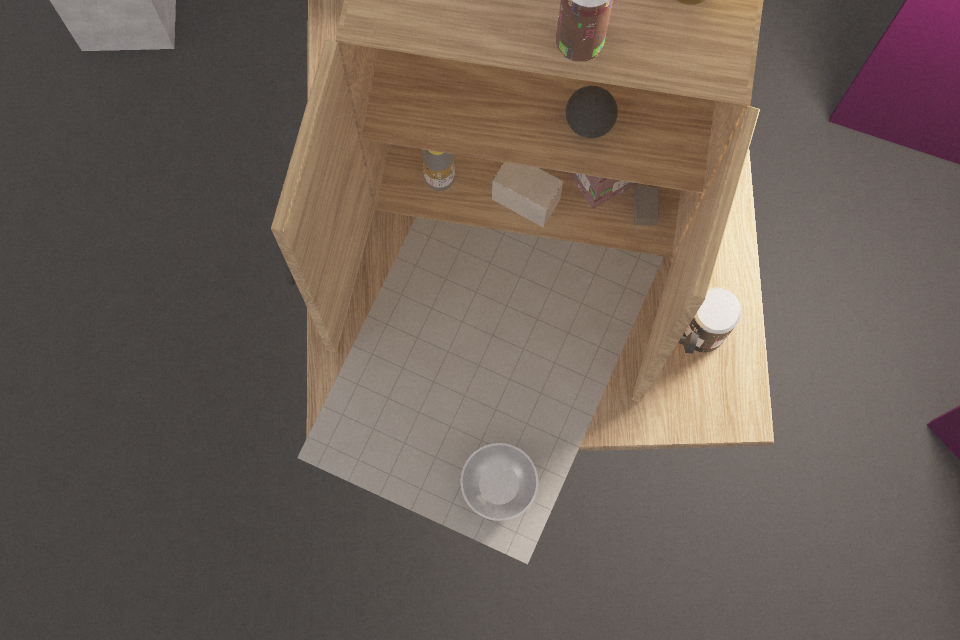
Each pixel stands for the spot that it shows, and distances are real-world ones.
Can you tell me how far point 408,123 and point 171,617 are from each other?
52.84 inches

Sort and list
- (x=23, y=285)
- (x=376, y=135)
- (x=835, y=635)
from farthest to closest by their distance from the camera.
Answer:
(x=23, y=285), (x=835, y=635), (x=376, y=135)

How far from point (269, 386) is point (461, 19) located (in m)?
1.438

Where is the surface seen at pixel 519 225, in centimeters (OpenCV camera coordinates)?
(5.9, -14.1, 201.1)

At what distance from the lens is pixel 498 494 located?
75.27 inches

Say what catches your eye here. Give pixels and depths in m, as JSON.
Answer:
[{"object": "ball", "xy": [591, 112], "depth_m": 1.687}, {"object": "can", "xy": [715, 319], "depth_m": 1.856}]

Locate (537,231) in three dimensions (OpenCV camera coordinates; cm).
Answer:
(8.6, -13.2, 200.9)

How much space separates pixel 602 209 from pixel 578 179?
0.059 meters

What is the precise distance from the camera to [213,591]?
105.22 inches

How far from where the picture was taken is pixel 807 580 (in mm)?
2683

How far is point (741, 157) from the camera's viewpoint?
1.442 meters

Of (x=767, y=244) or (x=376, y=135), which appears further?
(x=767, y=244)

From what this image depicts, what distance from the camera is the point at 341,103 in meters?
1.574

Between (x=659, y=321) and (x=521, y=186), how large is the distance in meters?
0.284

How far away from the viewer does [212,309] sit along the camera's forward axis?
281.7 cm

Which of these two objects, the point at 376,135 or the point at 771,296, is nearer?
the point at 376,135

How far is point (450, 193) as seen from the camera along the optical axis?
6.639 feet

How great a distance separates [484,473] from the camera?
6.297 ft
